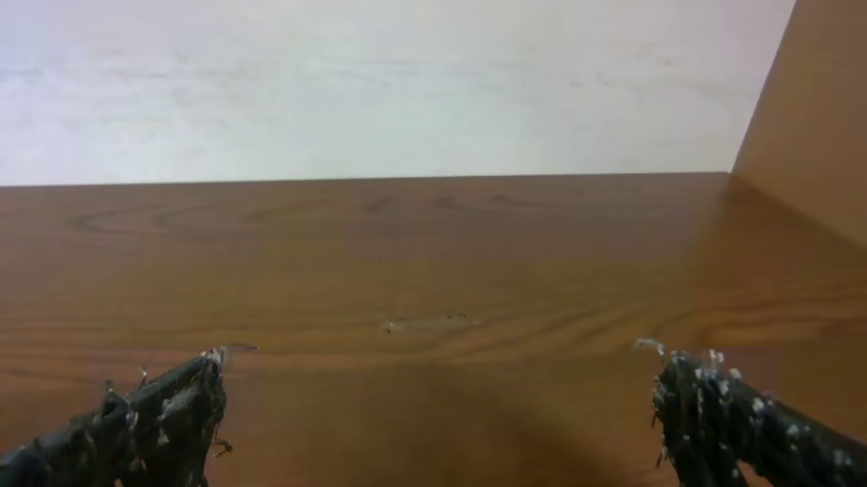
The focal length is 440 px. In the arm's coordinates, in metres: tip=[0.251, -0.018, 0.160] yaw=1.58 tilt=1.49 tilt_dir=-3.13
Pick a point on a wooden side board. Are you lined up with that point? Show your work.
Wooden side board: at (583, 263)
Spot straight below the gripper: below the picture
Offset right in the picture ≈ 0.158 m
Offset up in the picture ≈ 0.322 m
Picture right, in the arm's axes = (cos(yaw), sin(yaw)) = (cos(1.58), sin(1.58)) = (-0.009, 1.000)
Picture up, in the arm's axes = (-sin(yaw), cos(yaw)) = (-1.000, -0.009)
Move = offset right × picture right + offset up × picture up = 0.158 × (-0.009, 1.000) + 0.322 × (-1.000, -0.009) = (-0.323, 0.155) m
New position = tip + move = (0.251, -0.018) + (-0.323, 0.155) = (-0.072, 0.137) m
Distance to move = √((-0.323)² + 0.155²) = 0.358 m
Lined up (within 0.02 m)? 0.358 ≥ 0.02, so no
